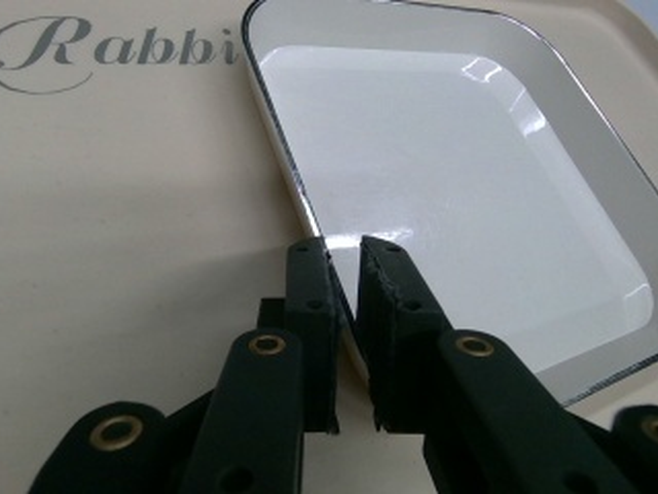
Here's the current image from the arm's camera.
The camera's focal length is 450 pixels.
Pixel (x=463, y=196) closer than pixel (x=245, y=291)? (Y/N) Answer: N
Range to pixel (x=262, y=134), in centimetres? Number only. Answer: 15.0
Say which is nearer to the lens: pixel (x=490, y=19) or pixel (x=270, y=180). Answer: pixel (x=270, y=180)
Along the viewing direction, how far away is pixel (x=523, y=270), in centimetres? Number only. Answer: 16.8
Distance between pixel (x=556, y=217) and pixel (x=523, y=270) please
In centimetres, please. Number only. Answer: 3.5
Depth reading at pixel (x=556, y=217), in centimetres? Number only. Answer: 18.7
